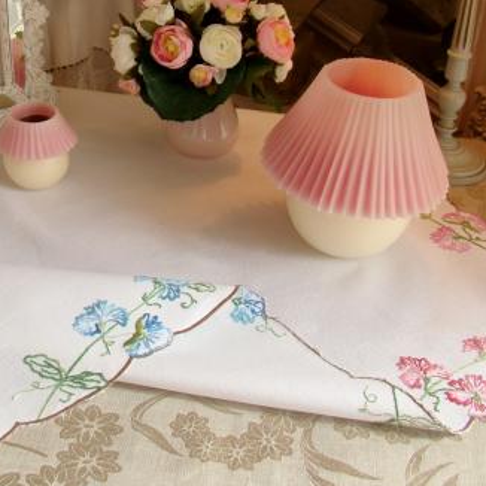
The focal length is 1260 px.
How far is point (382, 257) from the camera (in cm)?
119.4
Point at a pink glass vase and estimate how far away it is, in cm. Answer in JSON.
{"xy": [204, 133], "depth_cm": 132.8}
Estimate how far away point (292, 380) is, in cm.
105.9
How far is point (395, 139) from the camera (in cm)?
112.4
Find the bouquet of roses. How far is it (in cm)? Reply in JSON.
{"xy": [202, 48], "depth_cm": 123.2}
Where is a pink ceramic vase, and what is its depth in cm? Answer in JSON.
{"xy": [35, 145], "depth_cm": 127.6}
